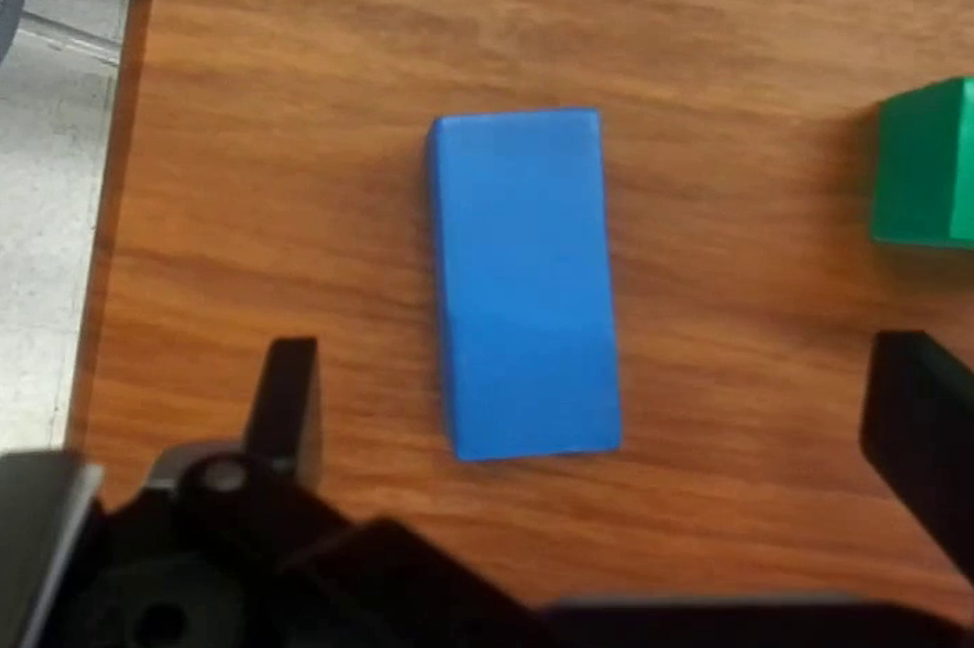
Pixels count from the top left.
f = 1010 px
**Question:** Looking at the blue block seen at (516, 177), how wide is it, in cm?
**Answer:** 3.0cm wide.

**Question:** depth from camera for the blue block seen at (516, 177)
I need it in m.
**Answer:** The blue block seen at (516, 177) sits about 0.178m away.

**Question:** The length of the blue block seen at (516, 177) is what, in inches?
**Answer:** Around 2.4in long.

